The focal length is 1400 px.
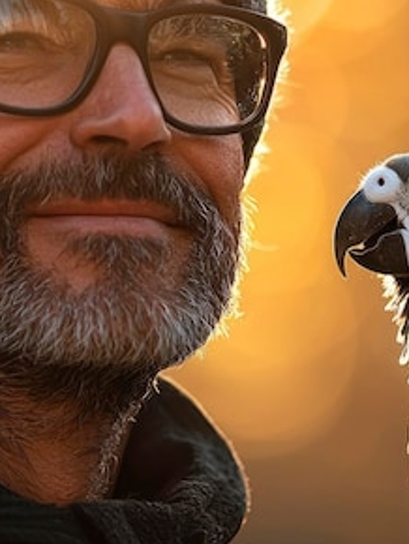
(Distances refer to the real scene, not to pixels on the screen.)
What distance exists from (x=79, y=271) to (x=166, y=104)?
0.44 m

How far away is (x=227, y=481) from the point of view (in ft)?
10.2

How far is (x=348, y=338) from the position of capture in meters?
18.5

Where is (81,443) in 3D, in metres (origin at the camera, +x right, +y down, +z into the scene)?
(-0.27, 0.38, 3.08)

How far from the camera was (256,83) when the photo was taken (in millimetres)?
3325

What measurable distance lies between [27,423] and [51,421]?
0.17 ft

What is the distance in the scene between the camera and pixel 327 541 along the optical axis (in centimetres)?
1863

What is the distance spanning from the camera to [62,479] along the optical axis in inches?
122

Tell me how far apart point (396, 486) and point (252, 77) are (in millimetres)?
13308

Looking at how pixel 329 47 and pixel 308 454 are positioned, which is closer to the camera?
pixel 329 47

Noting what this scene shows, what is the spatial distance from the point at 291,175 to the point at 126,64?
25.1ft

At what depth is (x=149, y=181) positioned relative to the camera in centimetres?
288

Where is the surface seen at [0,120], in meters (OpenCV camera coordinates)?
(-0.41, -0.31, 2.84)

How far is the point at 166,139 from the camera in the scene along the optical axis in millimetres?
2877

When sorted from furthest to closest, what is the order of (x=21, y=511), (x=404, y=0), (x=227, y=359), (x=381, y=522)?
(x=227, y=359) → (x=381, y=522) → (x=404, y=0) → (x=21, y=511)

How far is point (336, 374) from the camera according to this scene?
20796mm

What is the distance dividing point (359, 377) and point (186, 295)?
16.9m

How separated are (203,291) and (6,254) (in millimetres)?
447

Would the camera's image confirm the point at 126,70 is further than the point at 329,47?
No

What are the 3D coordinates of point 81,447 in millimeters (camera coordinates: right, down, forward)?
(-269, 385, 3093)

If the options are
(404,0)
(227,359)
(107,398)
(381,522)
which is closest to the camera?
(107,398)

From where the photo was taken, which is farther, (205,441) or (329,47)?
(329,47)

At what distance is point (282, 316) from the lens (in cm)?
1676
